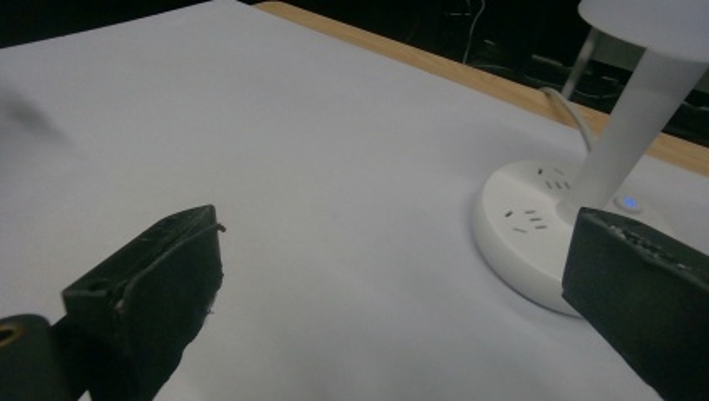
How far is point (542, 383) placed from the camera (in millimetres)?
183

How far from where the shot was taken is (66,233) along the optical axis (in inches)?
9.31

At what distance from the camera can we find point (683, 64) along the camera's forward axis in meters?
0.152

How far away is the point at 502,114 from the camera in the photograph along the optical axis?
36.6cm

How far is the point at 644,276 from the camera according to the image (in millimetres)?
68

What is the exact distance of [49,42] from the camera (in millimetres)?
435

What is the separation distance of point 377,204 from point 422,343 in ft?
0.347

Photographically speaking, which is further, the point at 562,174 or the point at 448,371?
the point at 562,174

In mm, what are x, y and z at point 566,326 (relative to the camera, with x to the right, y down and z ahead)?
(121, 71, 205)

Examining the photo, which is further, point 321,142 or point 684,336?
point 321,142

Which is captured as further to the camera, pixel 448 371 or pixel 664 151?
pixel 664 151

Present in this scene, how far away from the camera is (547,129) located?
1.147 feet

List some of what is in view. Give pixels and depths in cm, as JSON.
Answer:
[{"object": "small blue light", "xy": [629, 201], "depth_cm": 23.3}]

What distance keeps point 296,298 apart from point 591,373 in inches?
6.38

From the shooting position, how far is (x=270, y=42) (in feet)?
1.529

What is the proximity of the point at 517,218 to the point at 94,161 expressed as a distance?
317 mm

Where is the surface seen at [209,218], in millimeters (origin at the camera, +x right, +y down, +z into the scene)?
(-33, 4, 83)

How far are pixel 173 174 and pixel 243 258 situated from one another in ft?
0.344
